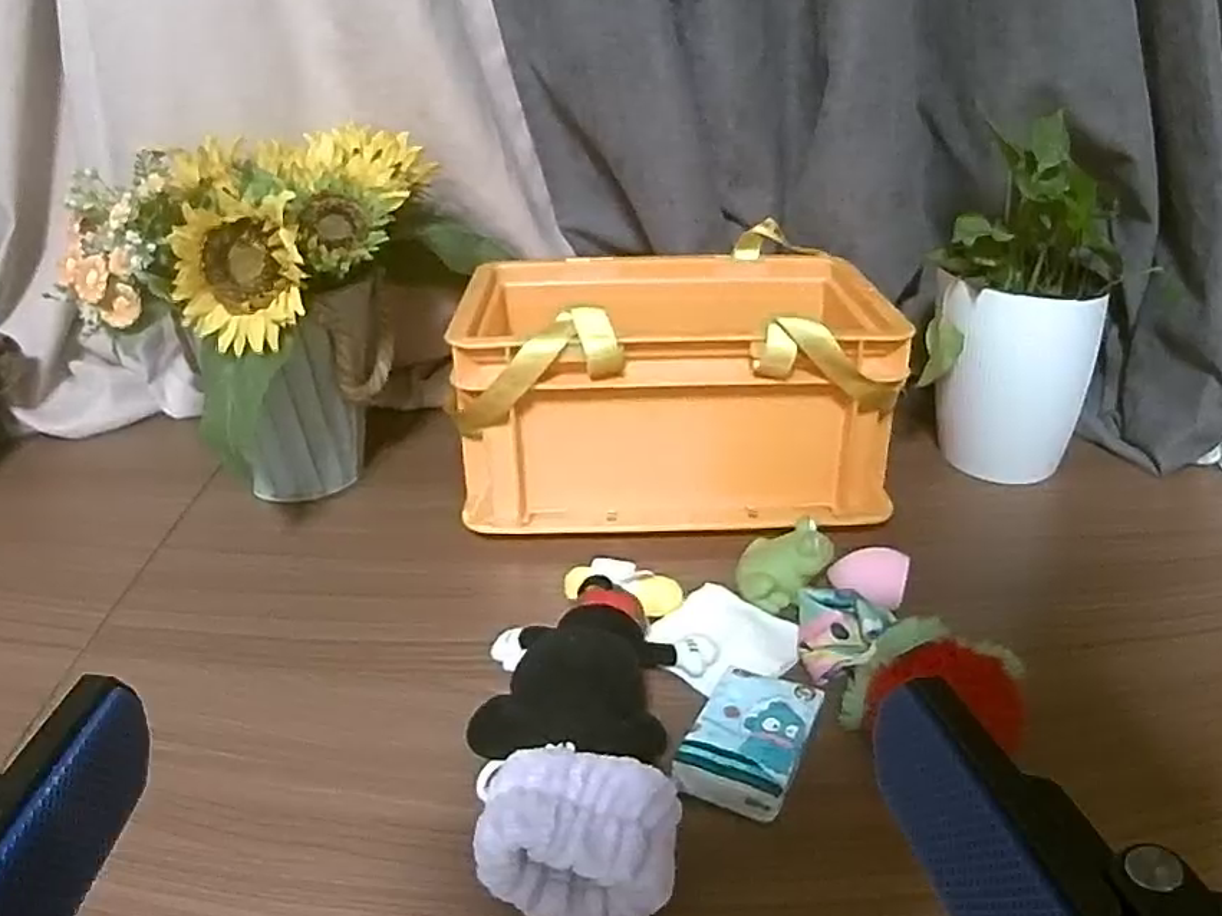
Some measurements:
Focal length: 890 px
- To nest the green frog onto the white potted plant, which horizontal direction must the green frog move as the camera sees it: right or left?
= right
- If the photo were rotated 180 degrees, would the white potted plant be to the right or left of the blue tissue pack?
= left
- If only a small saucer is free to put one down on, which would fit on it less easily, the blue tissue pack or the orange crate at (674, 389)?
= the orange crate
